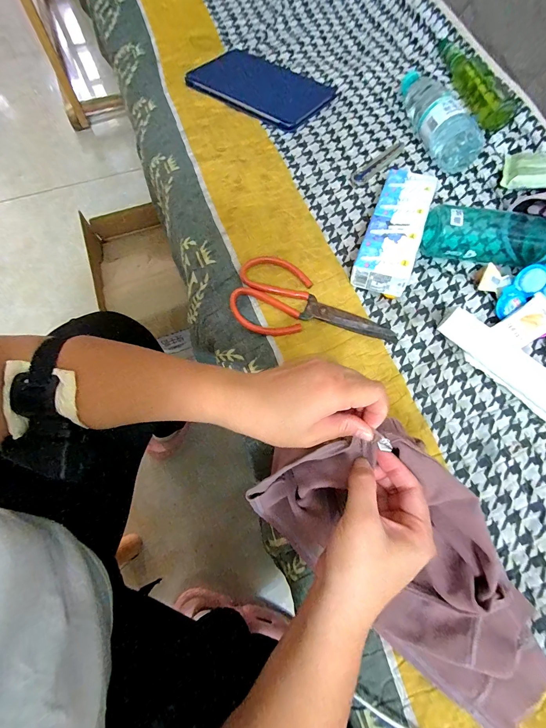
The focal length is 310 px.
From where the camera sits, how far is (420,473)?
251mm

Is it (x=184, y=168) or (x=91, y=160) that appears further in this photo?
(x=91, y=160)

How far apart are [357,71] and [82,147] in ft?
3.294

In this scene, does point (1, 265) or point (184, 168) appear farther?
point (1, 265)

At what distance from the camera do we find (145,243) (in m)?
0.777

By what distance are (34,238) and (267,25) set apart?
864 millimetres

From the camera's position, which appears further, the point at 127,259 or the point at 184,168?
the point at 127,259

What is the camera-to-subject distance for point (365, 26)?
721 mm

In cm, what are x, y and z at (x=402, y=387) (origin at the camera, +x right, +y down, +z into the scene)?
(16.7, 3.0, 40.5)

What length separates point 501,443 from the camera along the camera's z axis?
1.287ft

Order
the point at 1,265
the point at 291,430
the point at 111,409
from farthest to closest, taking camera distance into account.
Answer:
the point at 1,265 → the point at 111,409 → the point at 291,430

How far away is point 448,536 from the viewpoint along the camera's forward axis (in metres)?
0.286

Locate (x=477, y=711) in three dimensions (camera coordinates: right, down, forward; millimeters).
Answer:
(180, 305, 274)

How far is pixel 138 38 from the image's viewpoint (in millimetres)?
679

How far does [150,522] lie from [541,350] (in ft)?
2.605

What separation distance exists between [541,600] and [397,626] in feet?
0.511

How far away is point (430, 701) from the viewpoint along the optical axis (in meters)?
0.287

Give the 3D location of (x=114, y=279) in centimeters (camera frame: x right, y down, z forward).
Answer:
(-34.9, -18.6, 68.9)

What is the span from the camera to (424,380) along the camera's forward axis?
41.2 cm

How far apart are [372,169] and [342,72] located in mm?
309

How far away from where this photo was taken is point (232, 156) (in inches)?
20.19

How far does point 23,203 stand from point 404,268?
1.217 metres

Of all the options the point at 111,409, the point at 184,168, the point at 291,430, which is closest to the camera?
the point at 291,430
